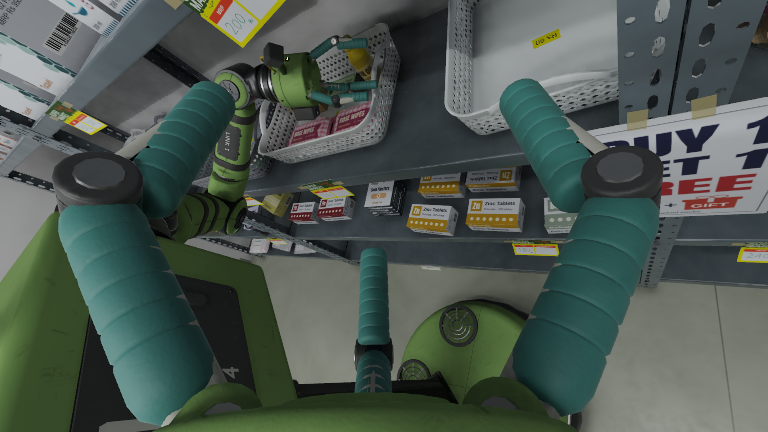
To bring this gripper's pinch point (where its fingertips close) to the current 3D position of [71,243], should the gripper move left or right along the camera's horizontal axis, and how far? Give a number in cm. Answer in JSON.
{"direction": "left", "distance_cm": 5.3}

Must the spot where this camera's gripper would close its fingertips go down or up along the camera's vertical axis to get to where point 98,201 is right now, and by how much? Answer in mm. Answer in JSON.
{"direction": "down", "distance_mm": 17}

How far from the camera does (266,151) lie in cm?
78.7

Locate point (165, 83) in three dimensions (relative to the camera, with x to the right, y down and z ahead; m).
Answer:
(-0.796, -0.482, 1.174)

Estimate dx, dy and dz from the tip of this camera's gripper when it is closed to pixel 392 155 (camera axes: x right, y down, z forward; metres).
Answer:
(0.022, -0.097, 0.494)

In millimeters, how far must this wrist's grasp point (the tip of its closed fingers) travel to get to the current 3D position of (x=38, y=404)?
246

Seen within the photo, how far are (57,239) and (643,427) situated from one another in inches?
53.24

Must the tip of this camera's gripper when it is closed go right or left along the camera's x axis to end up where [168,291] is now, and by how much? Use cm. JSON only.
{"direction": "left", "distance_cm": 3.5}

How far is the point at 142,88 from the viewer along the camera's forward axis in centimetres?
123.5

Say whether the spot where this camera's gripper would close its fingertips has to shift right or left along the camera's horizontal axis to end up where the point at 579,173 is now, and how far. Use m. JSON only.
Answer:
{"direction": "right", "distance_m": 0.048}

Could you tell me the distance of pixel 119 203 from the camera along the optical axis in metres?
0.064

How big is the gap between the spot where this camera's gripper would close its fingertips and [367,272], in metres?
0.055

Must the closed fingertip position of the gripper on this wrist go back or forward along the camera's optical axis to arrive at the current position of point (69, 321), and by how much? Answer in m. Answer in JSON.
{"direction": "forward", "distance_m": 0.104}

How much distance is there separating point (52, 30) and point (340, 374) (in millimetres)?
1535

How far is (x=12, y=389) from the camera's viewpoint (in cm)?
18.7

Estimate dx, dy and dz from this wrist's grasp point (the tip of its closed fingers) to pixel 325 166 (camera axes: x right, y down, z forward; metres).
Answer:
(-0.127, -0.092, 0.603)

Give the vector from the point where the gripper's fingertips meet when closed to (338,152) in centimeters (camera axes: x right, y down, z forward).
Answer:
(-9.5, -12.1, 58.5)

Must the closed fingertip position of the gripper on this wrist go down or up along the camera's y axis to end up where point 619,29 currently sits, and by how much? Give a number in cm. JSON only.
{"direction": "up", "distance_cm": 13.6}

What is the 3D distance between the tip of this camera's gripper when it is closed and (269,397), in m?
0.285

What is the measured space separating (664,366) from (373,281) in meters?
1.227
